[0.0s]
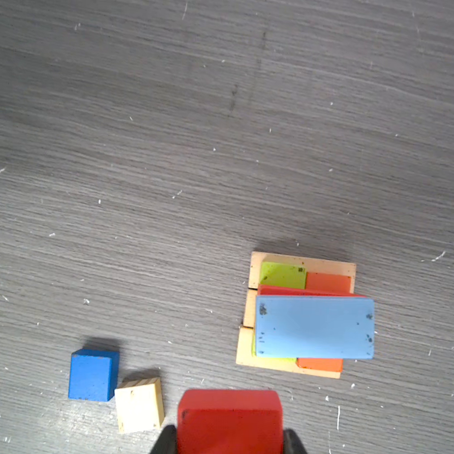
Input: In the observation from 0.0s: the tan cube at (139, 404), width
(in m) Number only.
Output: 0.03
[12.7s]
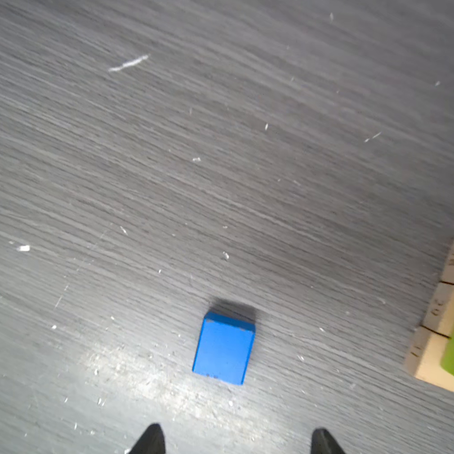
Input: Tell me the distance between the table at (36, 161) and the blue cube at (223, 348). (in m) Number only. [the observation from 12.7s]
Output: 0.15
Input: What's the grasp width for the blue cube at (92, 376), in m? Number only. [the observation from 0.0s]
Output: 0.03
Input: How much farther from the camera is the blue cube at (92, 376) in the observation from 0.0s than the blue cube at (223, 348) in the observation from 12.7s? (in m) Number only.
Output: 0.05
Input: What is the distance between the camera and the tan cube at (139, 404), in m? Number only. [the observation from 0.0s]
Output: 0.22
